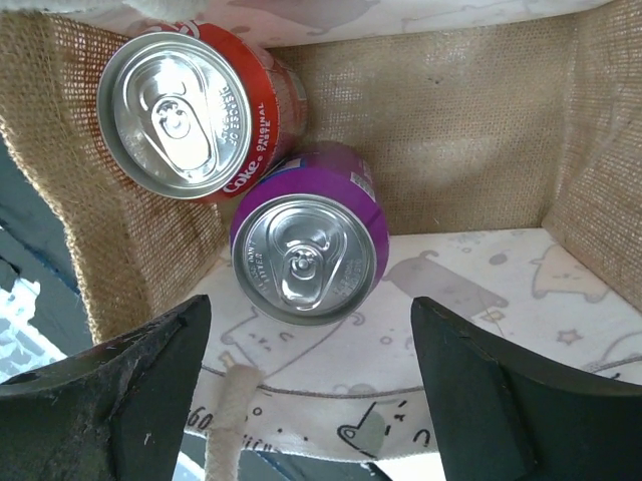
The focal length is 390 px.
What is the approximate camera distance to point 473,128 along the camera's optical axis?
9.06 inches

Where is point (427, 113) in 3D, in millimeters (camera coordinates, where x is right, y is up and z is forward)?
(63, 76, 230)

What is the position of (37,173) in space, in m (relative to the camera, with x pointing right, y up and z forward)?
(-0.075, 0.018, 0.102)

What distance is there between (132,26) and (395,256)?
173 mm

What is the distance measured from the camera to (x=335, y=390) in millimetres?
147

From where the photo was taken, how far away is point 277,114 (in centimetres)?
14.2

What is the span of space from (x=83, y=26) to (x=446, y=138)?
0.611 ft

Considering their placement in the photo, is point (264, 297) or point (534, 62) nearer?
point (264, 297)

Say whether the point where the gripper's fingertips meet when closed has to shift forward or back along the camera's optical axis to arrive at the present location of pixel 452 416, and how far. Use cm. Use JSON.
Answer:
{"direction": "back", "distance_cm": 4.7}

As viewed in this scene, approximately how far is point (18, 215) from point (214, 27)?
0.23 meters

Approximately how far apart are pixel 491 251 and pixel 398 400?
123 mm

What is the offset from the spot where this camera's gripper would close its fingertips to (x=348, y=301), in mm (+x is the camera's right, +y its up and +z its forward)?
(14, -2, 4)

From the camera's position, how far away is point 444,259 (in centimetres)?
23.0

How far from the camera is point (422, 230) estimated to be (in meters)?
0.26

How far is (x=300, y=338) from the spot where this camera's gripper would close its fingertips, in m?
0.04

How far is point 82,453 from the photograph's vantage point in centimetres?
6.9

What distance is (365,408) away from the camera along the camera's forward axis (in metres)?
0.14

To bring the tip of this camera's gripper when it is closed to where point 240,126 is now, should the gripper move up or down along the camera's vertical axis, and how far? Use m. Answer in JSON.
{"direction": "up", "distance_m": 0.060}

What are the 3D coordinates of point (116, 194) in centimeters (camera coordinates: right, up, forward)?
(-6.8, 1.6, 13.0)

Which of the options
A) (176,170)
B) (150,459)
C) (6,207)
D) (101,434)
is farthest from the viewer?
(6,207)

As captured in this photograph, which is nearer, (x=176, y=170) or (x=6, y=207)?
(x=176, y=170)

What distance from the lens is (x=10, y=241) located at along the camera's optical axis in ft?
0.92

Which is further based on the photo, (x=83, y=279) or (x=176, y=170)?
(x=176, y=170)

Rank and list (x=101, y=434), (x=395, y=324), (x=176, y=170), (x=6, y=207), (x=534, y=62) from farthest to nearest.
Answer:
(x=6, y=207) > (x=534, y=62) > (x=395, y=324) > (x=176, y=170) > (x=101, y=434)

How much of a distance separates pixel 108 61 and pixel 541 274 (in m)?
0.20

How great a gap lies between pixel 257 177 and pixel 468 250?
143 mm

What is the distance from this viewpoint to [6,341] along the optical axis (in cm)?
31.2
